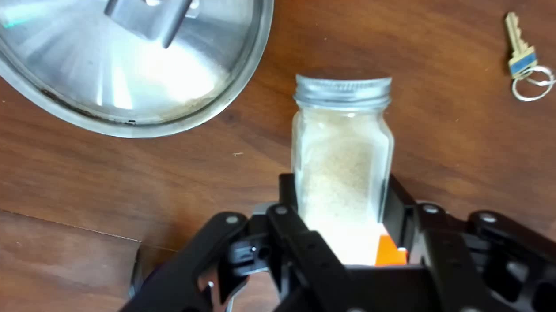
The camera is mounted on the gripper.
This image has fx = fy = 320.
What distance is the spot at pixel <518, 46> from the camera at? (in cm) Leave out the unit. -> 23.2
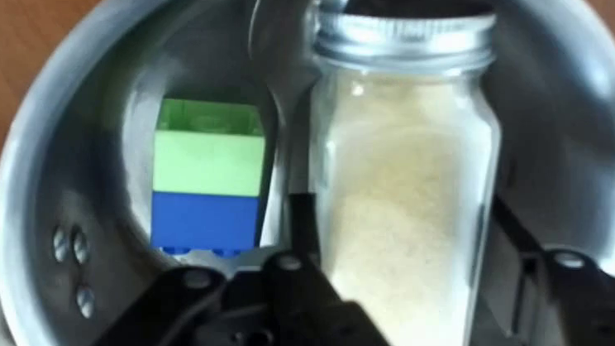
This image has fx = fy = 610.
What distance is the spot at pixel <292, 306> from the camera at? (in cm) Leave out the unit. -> 10.6
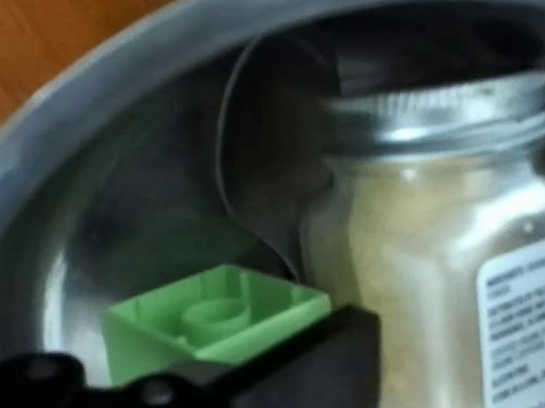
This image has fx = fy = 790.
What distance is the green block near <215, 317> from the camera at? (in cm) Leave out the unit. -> 14.9
